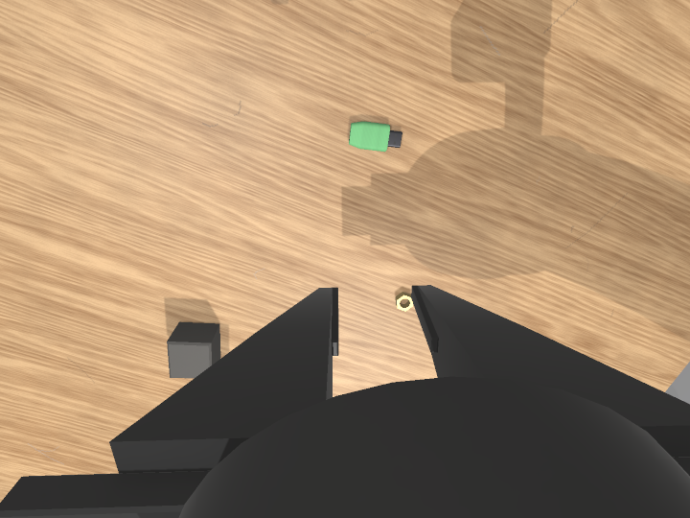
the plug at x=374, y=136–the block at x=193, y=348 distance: 15.1 cm.
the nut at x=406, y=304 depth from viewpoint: 25.3 cm.
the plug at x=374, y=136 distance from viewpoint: 21.4 cm.
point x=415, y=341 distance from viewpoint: 26.5 cm.
